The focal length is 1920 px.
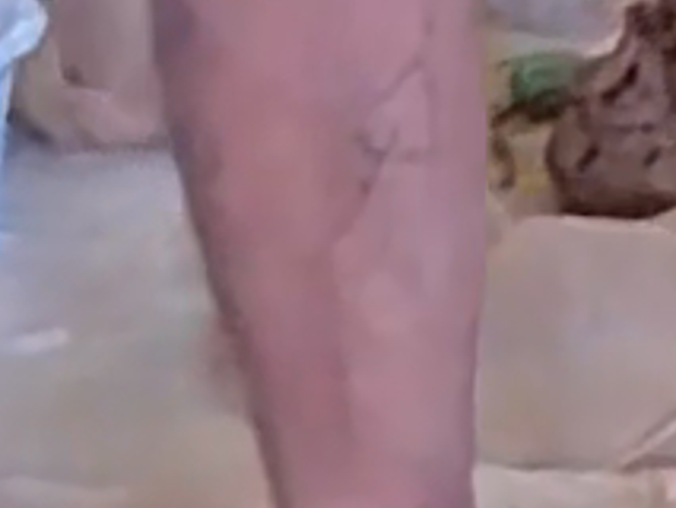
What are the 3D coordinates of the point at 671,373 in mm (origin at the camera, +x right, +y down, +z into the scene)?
(172, 61, 1027)

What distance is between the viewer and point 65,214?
136.4 centimetres

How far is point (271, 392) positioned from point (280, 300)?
0.147 ft

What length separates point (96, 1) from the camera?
1418mm

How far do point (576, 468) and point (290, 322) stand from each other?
1.333 feet

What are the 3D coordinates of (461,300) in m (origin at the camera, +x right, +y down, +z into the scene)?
(0.041, 0.015, 0.648)

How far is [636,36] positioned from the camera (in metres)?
1.167

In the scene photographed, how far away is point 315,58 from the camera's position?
1.856ft

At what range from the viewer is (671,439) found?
103.4 centimetres

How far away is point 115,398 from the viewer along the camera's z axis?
1.168 meters

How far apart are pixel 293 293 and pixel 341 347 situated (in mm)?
23

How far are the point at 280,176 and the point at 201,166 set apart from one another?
0.096 feet

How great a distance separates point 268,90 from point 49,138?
2.689 ft

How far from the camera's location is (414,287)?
0.621m

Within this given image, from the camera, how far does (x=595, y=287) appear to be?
103.0cm

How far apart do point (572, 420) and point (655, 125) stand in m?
0.215

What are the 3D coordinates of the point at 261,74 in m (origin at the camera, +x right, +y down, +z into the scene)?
(-0.023, -0.054, 0.576)

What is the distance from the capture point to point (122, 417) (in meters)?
1.146
